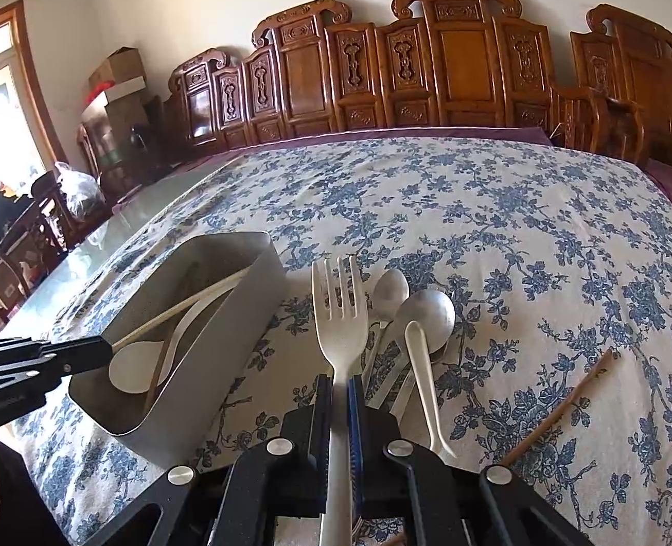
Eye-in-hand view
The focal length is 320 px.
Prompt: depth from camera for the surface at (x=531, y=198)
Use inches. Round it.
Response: 14in from the camera.

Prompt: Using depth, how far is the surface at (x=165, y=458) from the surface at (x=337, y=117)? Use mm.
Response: 1397mm or so.

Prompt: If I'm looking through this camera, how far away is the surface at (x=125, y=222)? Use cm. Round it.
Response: Estimated at 69cm.

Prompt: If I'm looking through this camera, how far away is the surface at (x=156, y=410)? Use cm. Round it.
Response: It's roughly 15cm from the lens.

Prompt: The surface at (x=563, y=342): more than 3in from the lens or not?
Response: yes

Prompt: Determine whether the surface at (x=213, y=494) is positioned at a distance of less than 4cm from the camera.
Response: no

